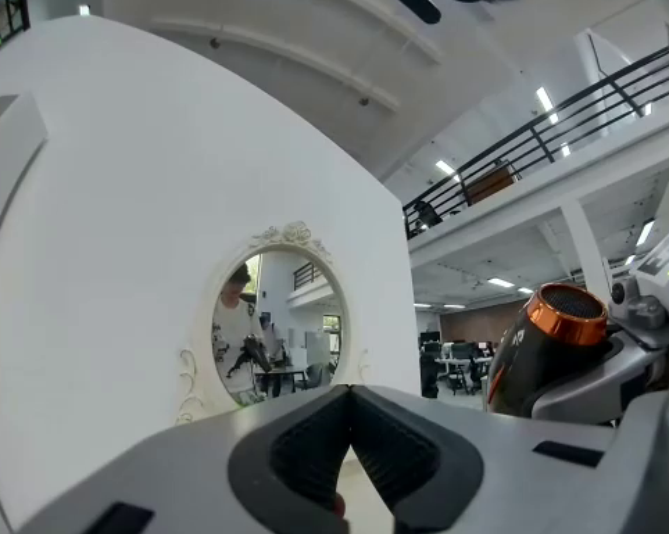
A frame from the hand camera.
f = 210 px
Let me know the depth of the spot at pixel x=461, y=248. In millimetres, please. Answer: 2790
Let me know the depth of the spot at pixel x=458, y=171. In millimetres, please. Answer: 3023
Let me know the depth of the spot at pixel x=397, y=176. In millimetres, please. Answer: 5103
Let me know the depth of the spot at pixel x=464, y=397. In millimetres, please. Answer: 3700
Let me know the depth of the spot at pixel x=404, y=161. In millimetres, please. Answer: 4405
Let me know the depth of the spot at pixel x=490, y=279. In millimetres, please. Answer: 4028
